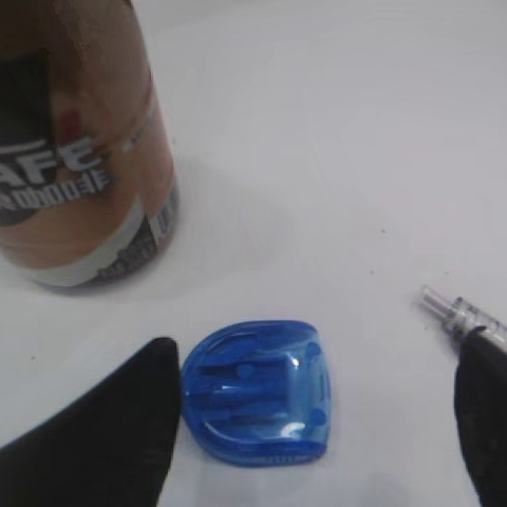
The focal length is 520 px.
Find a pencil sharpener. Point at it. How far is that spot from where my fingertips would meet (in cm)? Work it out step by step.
Where the fingertips would meet: pixel (318, 372), depth ≈ 12.0 cm
Pencil sharpener: pixel (256, 391), depth ≈ 13.8 cm
Ahead = object depth - fingertip depth = 13.8 - 12.0 = 1.8 cm
Right of the fingertips ≈ -1.6 cm
Down from the fingertips ≈ 1.0 cm
Straight-line distance = sqrt(ahead^2 + right^2 + down^2) = sqrt(1.8^2 + (-1.6)^2 + 1.0^2) = 2.6 cm
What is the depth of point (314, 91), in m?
0.22
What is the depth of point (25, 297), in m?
0.16
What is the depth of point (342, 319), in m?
0.17
